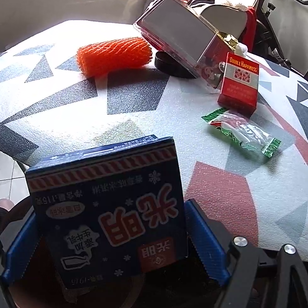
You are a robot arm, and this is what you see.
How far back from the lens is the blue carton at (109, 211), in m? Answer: 0.095 m
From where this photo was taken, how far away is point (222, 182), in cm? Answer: 17.4 cm
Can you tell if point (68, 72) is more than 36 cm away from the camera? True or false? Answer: false
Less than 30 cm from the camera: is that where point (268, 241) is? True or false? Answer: true
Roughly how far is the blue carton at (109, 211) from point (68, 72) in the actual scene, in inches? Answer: 11.2 in
